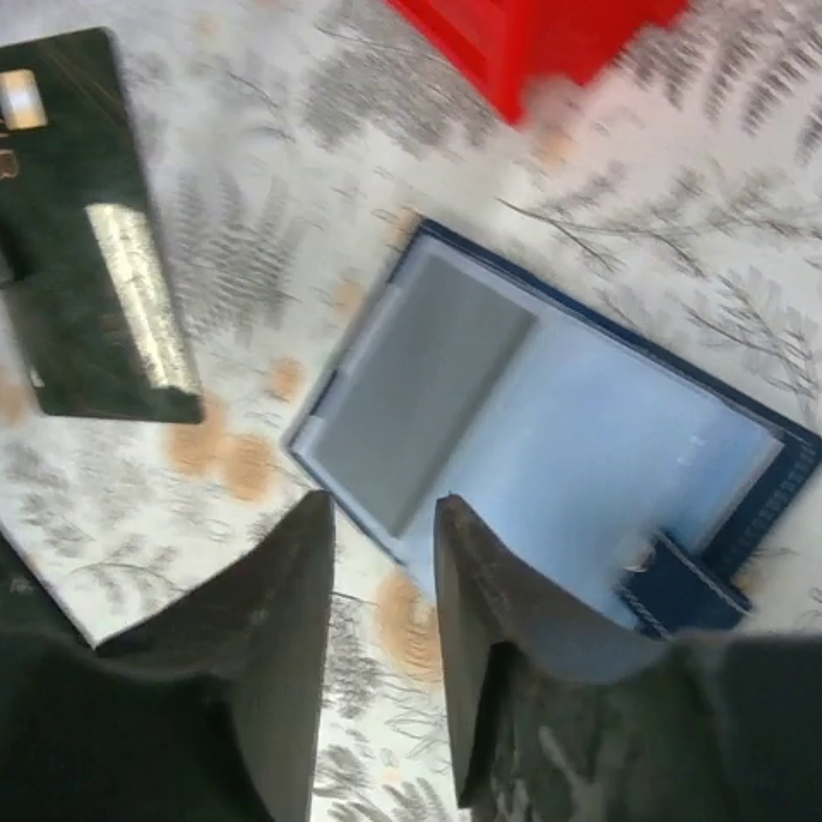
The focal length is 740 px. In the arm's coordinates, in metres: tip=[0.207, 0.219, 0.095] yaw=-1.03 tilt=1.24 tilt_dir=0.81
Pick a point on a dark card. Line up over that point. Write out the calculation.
Dark card: at (29, 95)
Where the gripper would land: (557, 543)
Gap right in the picture ≈ -0.049 m
Gap up in the picture ≈ 0.087 m
Picture right, in the arm's axes = (cos(yaw), sin(yaw)) = (cos(-1.03), sin(-1.03)) = (0.515, -0.857)
Picture up, in the arm's axes = (-sin(yaw), cos(yaw)) = (0.857, 0.515)
Move = gap right × picture right + gap up × picture up = -0.049 × (0.515, -0.857) + 0.087 × (0.857, 0.515) = (0.049, 0.087) m
Goal = tip + move = (0.207, 0.219) + (0.049, 0.087) = (0.256, 0.306) m
Distance to move = √(0.049² + 0.087²) = 0.100 m
Lined up before moving (within 0.02 m)? 0.100 ≥ 0.02, so no
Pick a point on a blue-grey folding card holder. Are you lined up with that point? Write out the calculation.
Blue-grey folding card holder: at (499, 401)
Where the gripper would land: (557, 543)
Gap right in the picture ≈ -0.016 m
Gap up in the picture ≈ 0.045 m
Picture right, in the arm's axes = (cos(yaw), sin(yaw)) = (cos(-1.03), sin(-1.03)) = (0.515, -0.857)
Picture up, in the arm's axes = (-sin(yaw), cos(yaw)) = (0.857, 0.515)
Move = gap right × picture right + gap up × picture up = -0.016 × (0.515, -0.857) + 0.045 × (0.857, 0.515) = (0.030, 0.037) m
Goal = tip + move = (0.207, 0.219) + (0.030, 0.037) = (0.237, 0.256) m
Distance to move = √(0.030² + 0.037²) = 0.048 m
Lined up (within 0.02 m)? 0.048 ≥ 0.02, so no
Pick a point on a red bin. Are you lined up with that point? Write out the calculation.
Red bin: at (514, 41)
Where the gripper would land: (557, 543)
Gap right in the picture ≈ 0.016 m (measured parallel to the ground, though from here the point appears left of the landing spot)
Gap up in the picture ≈ 0.135 m
Picture right, in the arm's axes = (cos(yaw), sin(yaw)) = (cos(-1.03), sin(-1.03)) = (0.515, -0.857)
Picture up, in the arm's axes = (-sin(yaw), cos(yaw)) = (0.857, 0.515)
Move = gap right × picture right + gap up × picture up = 0.016 × (0.515, -0.857) + 0.135 × (0.857, 0.515) = (0.124, 0.056) m
Goal = tip + move = (0.207, 0.219) + (0.124, 0.056) = (0.331, 0.275) m
Distance to move = √(0.124² + 0.056²) = 0.136 m
Lined up (within 0.02 m)? 0.136 ≥ 0.02, so no
